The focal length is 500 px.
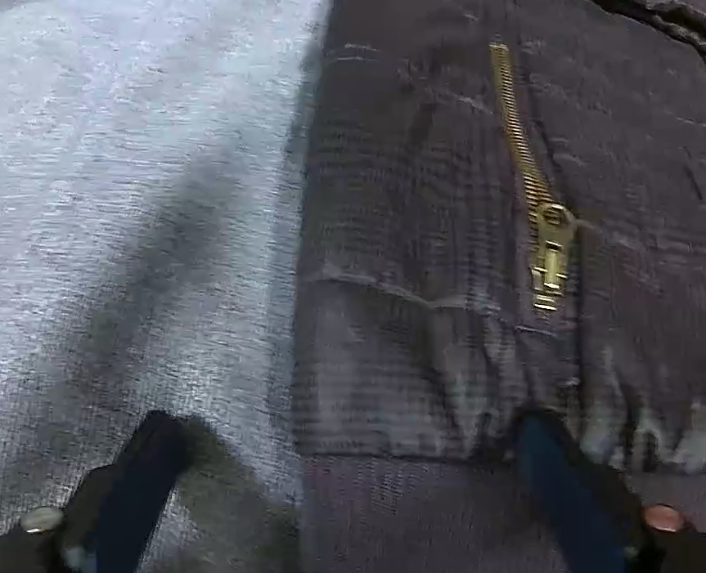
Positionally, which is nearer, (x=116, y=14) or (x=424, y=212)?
(x=424, y=212)

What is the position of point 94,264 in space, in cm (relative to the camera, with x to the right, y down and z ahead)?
(-6.8, -0.6, 11.9)

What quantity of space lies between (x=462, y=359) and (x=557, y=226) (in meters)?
0.053

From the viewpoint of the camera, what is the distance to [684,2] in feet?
0.785

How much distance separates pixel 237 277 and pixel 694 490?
13.6 centimetres

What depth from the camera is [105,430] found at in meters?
0.103

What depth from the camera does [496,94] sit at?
0.166 metres

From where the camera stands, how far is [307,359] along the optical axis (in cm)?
10.8

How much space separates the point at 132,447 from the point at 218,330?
4.0 centimetres

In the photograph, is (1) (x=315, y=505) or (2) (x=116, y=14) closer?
(1) (x=315, y=505)

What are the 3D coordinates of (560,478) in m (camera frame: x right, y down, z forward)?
(0.041, 0.038, 0.088)

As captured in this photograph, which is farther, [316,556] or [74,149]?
[74,149]

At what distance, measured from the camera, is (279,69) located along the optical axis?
0.173 metres

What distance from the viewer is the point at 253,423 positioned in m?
0.113

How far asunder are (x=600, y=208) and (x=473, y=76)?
0.067 meters

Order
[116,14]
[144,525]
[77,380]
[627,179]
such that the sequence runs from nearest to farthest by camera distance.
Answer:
[144,525], [77,380], [627,179], [116,14]

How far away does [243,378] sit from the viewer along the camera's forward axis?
0.117 m

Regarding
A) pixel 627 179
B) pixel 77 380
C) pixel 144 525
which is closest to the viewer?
pixel 144 525

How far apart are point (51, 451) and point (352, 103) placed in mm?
126

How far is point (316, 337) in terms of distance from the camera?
0.109 m

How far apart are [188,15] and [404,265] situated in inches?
6.21

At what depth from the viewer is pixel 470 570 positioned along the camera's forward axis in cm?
9.4

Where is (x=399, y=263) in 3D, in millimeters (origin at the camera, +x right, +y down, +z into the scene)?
(11, -5, 118)
